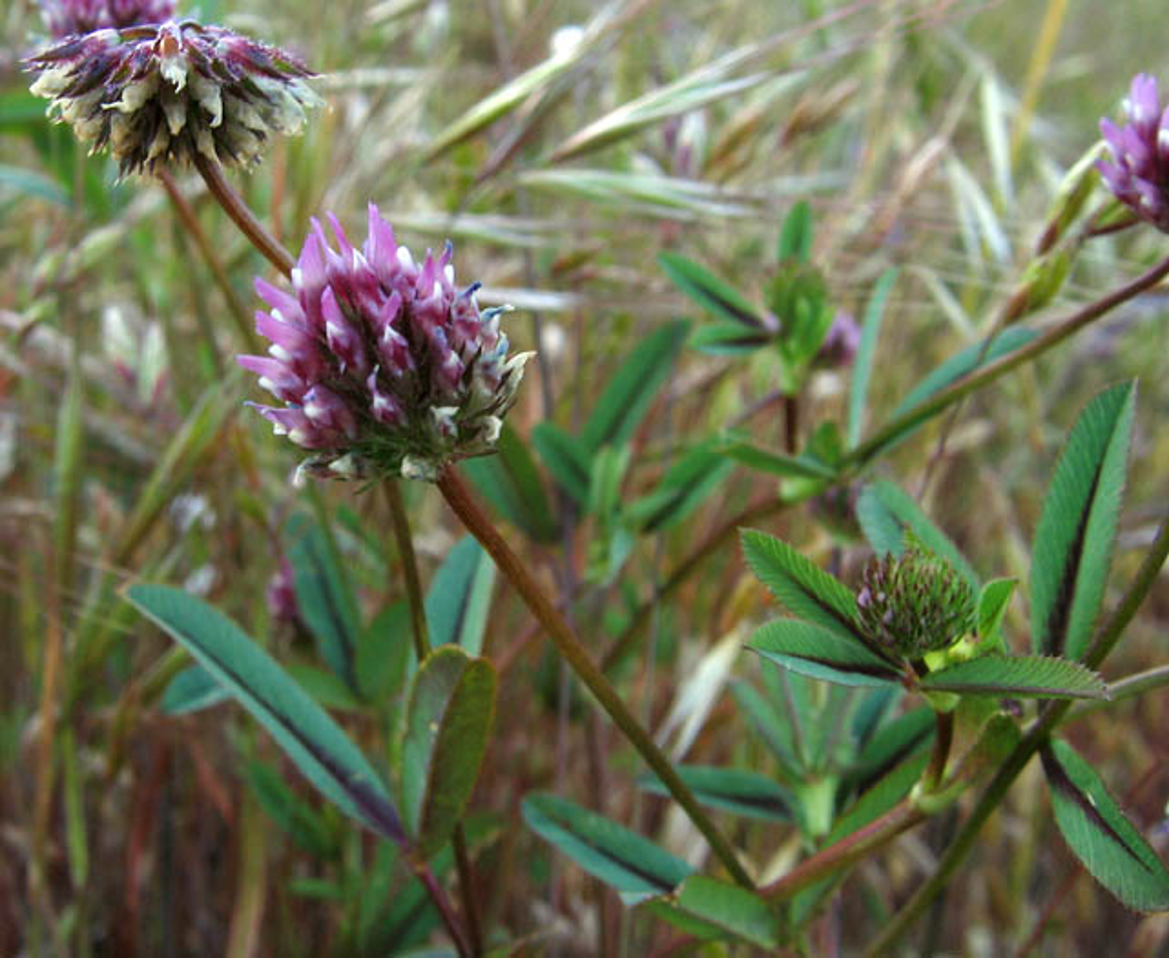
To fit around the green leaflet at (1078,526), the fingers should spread 0.3 inches.
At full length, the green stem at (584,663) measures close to 1.8 inches.
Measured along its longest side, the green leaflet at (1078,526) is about 1.1 inches.
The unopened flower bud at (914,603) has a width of 0.4 inches.
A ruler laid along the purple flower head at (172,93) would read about 1.0 inches.
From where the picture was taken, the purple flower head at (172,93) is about 6.4 inches away.
